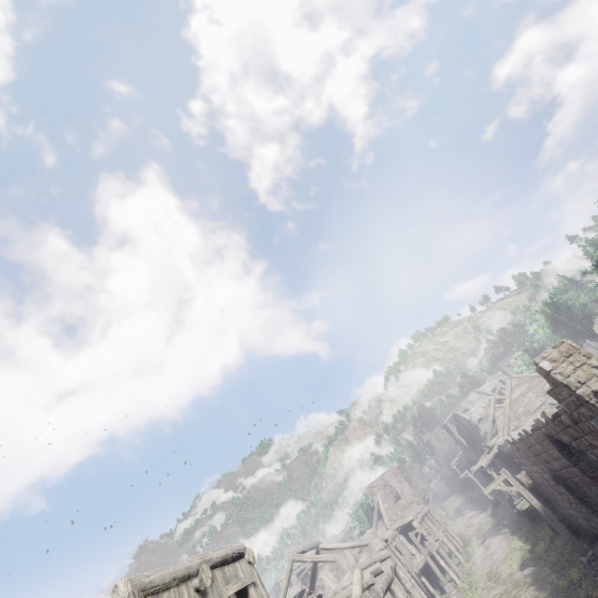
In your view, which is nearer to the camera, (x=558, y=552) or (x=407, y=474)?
(x=558, y=552)

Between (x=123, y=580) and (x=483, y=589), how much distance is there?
25.1 m

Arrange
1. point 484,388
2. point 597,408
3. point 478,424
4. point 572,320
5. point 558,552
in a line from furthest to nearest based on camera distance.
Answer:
point 484,388 > point 478,424 > point 572,320 > point 558,552 > point 597,408

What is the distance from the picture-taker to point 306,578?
151 ft

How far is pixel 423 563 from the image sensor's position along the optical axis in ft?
87.9

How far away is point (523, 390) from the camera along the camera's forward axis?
82.6ft

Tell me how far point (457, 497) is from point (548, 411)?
6196 cm

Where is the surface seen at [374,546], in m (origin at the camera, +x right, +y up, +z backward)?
(5.69, -18.70, -22.62)

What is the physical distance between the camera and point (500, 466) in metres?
32.8

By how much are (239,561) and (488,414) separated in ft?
114

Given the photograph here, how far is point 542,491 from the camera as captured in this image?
17.6m

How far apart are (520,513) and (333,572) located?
17366 mm

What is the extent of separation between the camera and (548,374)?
9.21 m

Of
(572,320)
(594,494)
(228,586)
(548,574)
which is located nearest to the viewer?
(228,586)

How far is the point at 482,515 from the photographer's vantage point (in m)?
39.5

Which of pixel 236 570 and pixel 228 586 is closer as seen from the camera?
pixel 228 586

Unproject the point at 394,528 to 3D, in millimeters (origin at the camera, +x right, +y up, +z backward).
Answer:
(9614, -23028, -30016)

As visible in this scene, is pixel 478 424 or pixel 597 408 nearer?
pixel 597 408

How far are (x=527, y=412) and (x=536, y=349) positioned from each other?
46.4ft

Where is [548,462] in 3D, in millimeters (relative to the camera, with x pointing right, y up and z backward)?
(11790, -7720, -14156)

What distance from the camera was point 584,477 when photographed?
40.5ft

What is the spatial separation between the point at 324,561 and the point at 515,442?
15.6 meters

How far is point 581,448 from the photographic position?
36.0 ft
